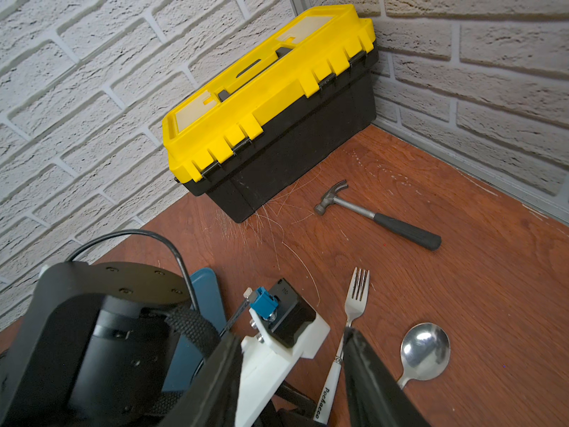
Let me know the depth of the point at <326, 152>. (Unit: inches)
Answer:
17 in
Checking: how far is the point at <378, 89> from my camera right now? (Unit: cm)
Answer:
45 cm
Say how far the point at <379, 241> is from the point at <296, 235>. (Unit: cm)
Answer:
13 cm
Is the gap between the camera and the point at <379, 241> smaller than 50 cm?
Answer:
yep
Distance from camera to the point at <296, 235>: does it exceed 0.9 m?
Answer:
nope
